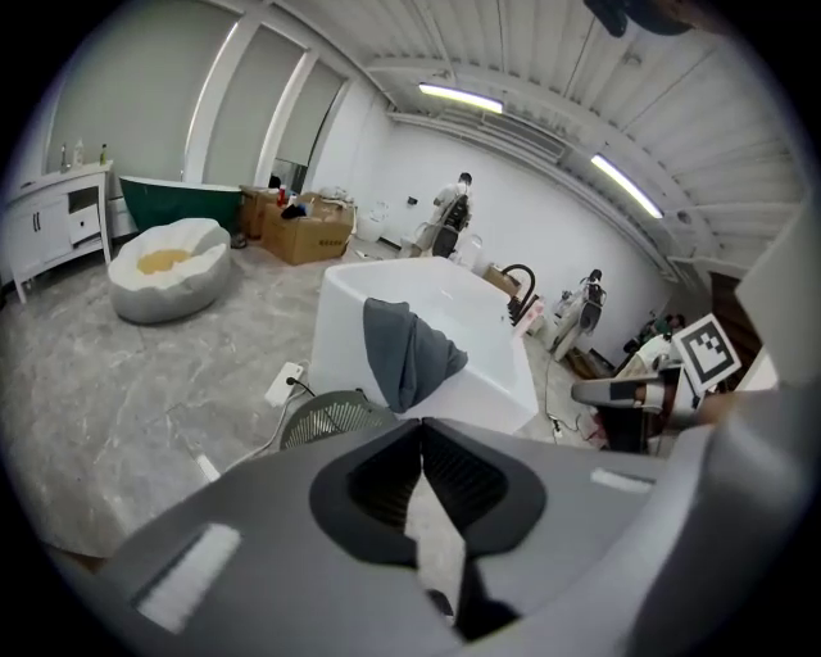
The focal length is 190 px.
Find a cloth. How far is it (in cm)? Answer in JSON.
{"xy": [404, 350], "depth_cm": 40.0}
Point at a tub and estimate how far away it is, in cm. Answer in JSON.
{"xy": [481, 374], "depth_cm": 44.0}
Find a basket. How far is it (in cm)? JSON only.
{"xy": [331, 415], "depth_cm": 57.7}
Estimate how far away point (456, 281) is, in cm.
164.6
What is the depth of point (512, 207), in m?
2.88
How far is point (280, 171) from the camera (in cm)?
212.0
